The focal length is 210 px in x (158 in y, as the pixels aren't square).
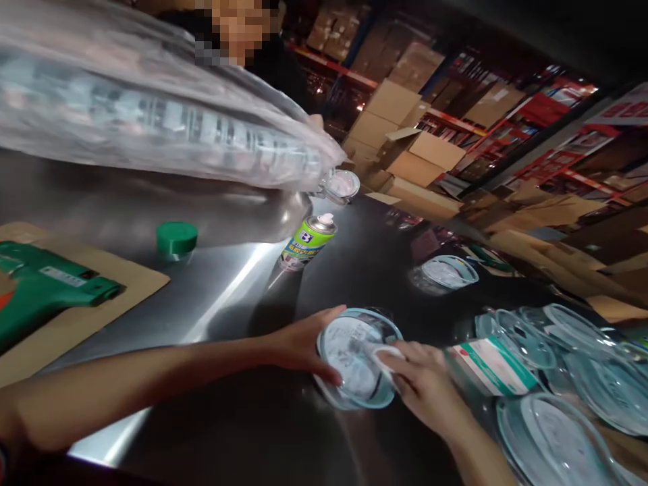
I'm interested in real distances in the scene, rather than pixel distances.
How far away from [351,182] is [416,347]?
2.549 feet

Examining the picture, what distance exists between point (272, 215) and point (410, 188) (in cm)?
157.7

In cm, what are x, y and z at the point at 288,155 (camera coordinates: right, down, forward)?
(-9.0, -28.2, 50.6)

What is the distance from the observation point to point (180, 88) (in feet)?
1.23

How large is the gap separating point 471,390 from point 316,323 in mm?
404

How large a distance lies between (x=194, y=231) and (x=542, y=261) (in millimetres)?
1865

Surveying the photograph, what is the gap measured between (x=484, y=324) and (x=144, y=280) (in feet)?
2.46

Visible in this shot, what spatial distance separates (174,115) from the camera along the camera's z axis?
1.208 ft

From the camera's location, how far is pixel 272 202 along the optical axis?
2.334 feet

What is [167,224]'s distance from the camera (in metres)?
0.35

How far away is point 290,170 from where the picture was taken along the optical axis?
1.709ft

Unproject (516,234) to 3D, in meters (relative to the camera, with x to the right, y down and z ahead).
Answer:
(1.337, -0.081, 1.643)

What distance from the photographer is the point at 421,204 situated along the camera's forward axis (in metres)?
1.79

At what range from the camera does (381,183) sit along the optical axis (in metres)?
2.28

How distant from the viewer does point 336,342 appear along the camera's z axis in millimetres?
363

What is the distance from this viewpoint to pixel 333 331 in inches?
14.92

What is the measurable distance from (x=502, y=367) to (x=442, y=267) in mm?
341

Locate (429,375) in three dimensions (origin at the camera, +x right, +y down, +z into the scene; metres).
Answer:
(0.120, 0.202, 0.265)
